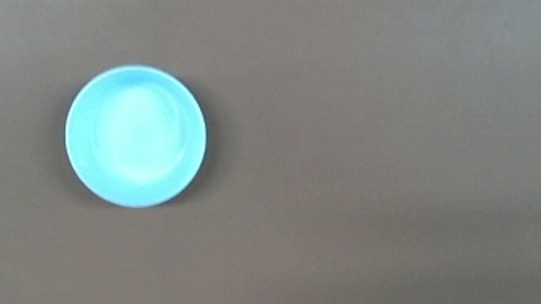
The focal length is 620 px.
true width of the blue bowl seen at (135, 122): 122 mm
